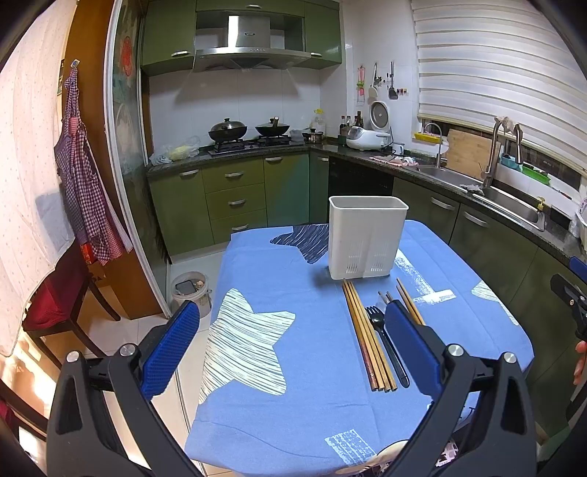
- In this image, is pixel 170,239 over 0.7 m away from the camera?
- yes
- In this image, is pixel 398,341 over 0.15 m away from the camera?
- no
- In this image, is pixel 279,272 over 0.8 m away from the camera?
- no
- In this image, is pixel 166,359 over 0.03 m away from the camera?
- yes
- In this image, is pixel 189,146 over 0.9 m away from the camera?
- yes
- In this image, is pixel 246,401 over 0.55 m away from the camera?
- no
